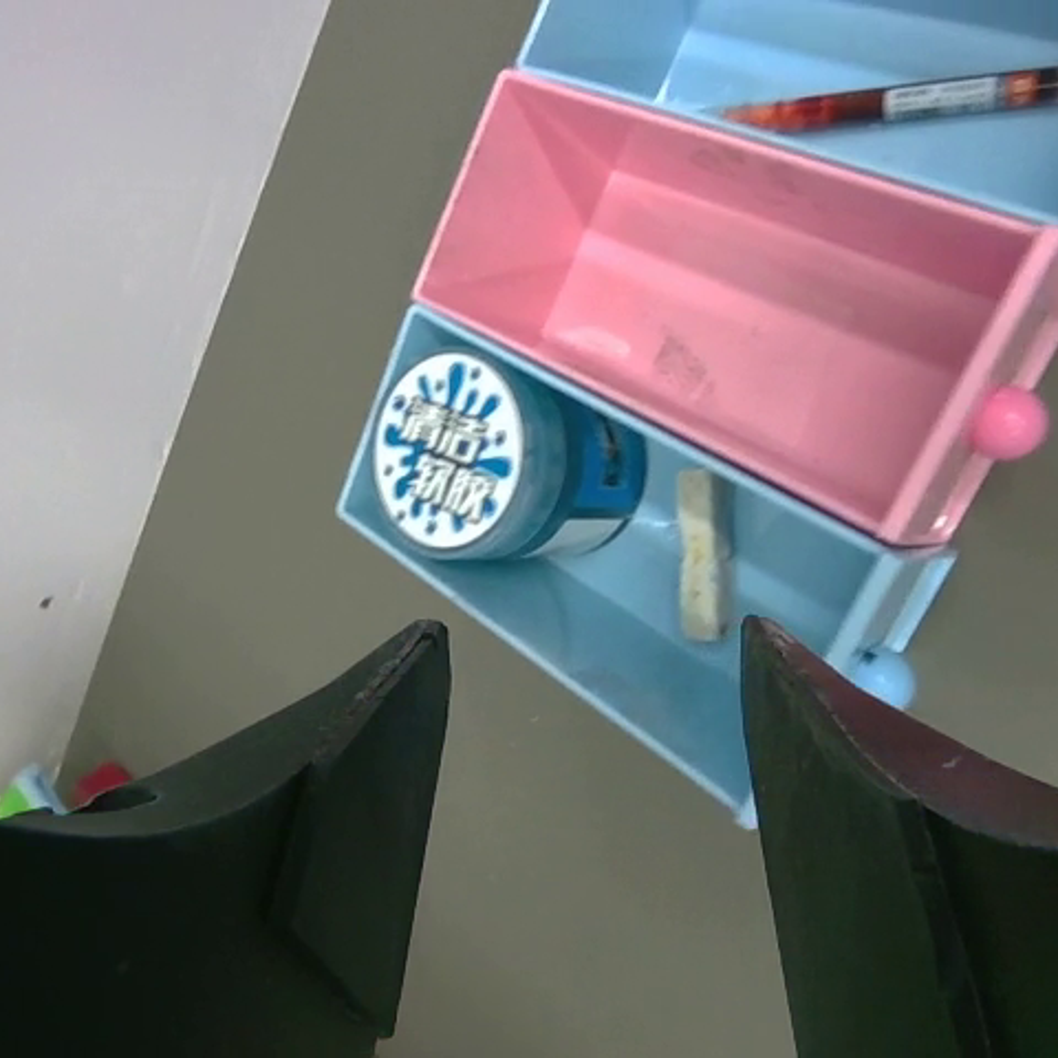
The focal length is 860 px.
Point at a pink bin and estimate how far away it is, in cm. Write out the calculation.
Pixel: (834, 329)
Opposite edges: (439, 230), (1040, 404)
Size in the image = √((1040 − 439)² + (404 − 230)²) = 626 px
Physical size ≈ 18.0 cm
Depth = focal length × physical size / size in the image = 860 × 18.0 / 626 = 24.7 cm
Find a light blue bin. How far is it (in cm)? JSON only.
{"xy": [589, 616], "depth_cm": 29.3}
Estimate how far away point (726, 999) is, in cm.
28.5
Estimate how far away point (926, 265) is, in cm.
24.6
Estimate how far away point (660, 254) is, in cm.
30.6
